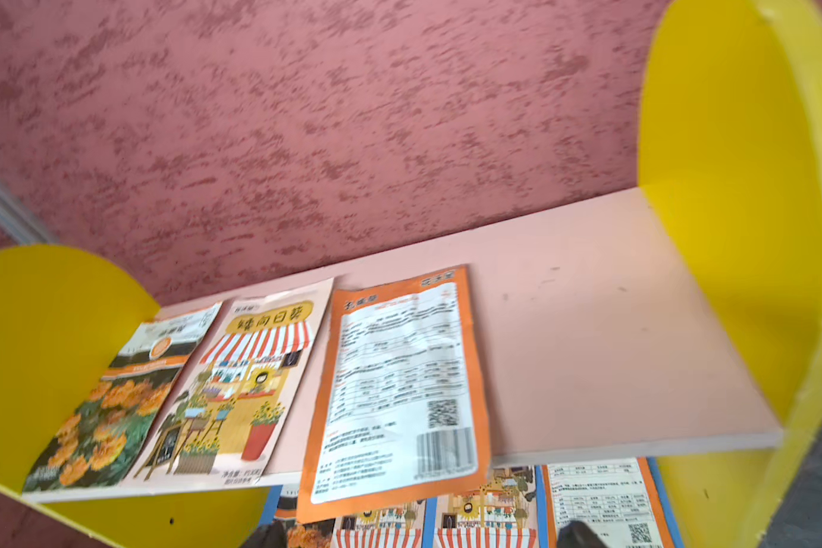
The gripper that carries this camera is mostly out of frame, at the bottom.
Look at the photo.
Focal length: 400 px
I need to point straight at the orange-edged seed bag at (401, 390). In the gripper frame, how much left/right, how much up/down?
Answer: left by 0.009 m / down by 0.057 m
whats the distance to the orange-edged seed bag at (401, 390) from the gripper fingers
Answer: 0.150 m
